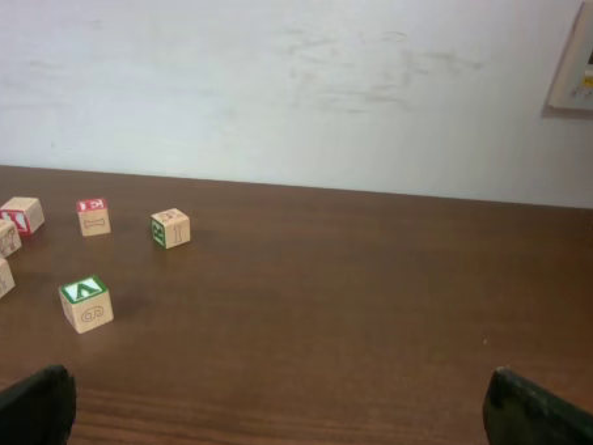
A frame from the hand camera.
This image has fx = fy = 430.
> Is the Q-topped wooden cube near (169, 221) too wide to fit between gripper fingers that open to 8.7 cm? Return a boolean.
false
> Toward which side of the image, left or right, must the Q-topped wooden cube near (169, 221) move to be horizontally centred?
right
